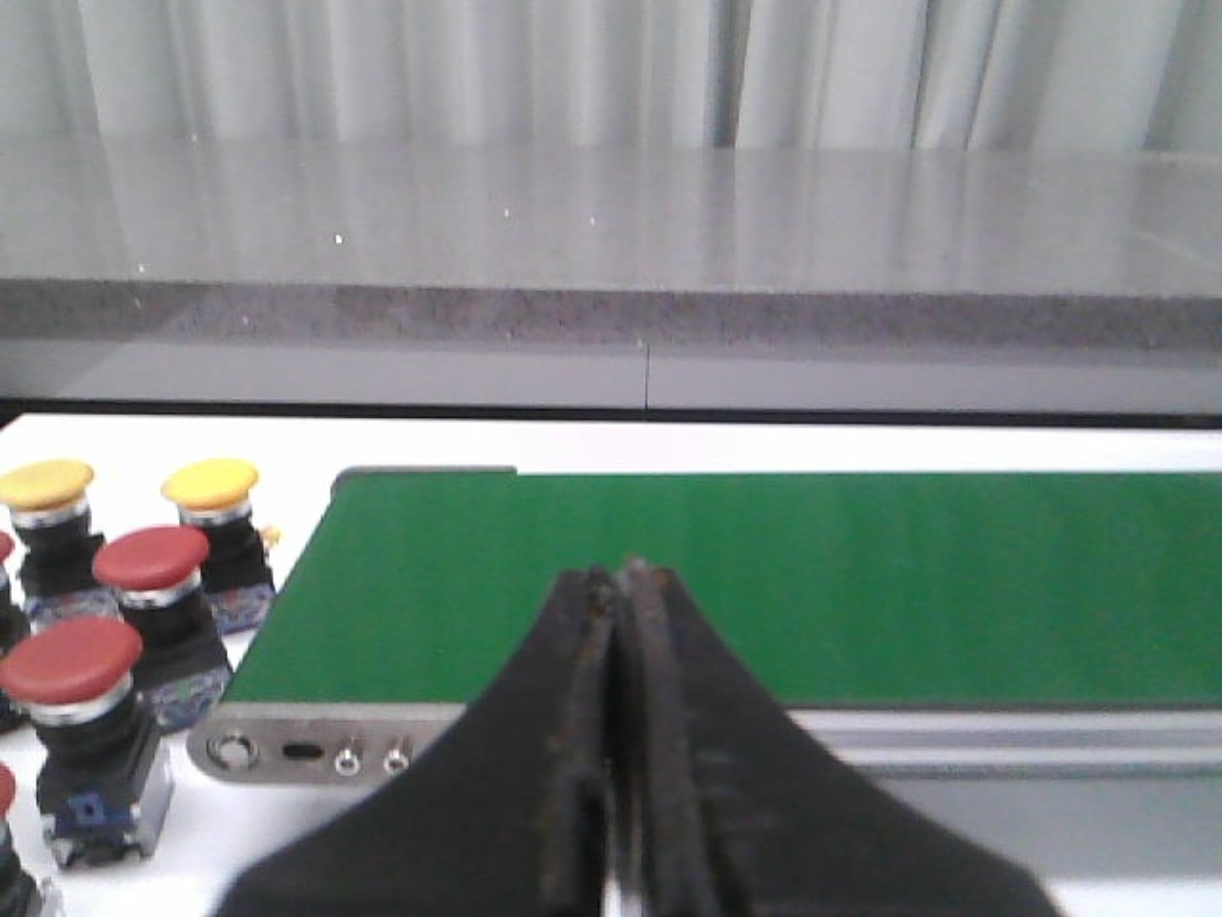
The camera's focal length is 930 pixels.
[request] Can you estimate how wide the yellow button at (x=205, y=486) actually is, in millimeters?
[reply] ~35 mm
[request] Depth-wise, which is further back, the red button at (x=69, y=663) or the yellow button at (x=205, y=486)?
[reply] the yellow button
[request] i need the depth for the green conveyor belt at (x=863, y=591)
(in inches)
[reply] ~13.1 in
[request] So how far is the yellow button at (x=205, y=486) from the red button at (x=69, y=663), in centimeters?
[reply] ~11.5 cm
